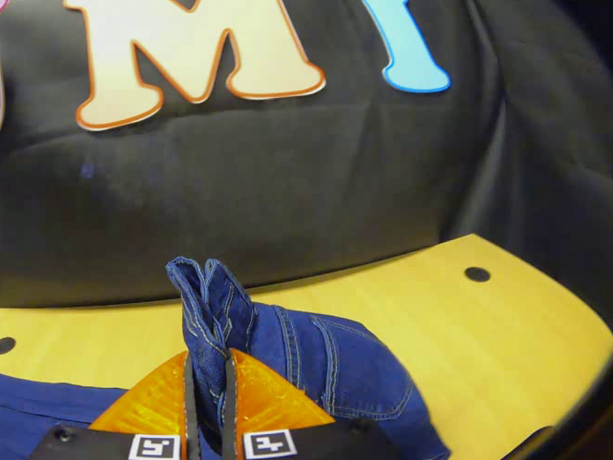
Quick sanity check: pixel (84, 211) more than 93 cm out from the camera?
A: Yes
B: No
B
Quick sanity check: pixel (302, 104) more than 36 cm out from the camera?
A: No
B: Yes
B
Quick sanity check: pixel (92, 151) more than 90 cm out from the camera?
A: No
B: Yes
A
Quick sanity check: pixel (325, 219) more than 30 cm out from the camera?
A: Yes
B: No
A
Quick sanity check: pixel (431, 151) more than 130 cm out from the camera?
A: Yes
B: No
B
Quick sanity check: pixel (306, 22) more than 20 cm out from the camera?
A: Yes
B: No
A
Looking at this photo, what's the depth of pixel (390, 71)?
A: 54.9 cm
B: 100.2 cm
A
